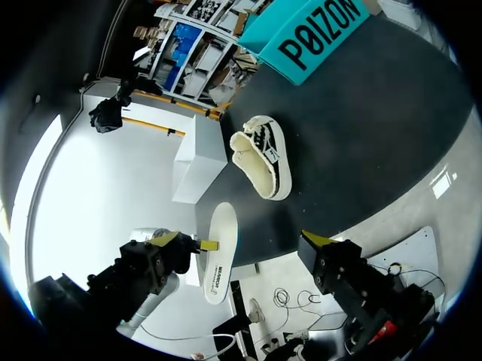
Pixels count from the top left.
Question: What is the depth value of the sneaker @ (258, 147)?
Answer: 0.345 meters.

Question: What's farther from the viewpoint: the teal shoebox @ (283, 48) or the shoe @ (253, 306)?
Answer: The shoe.

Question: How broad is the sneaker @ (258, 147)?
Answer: 0.128 meters.

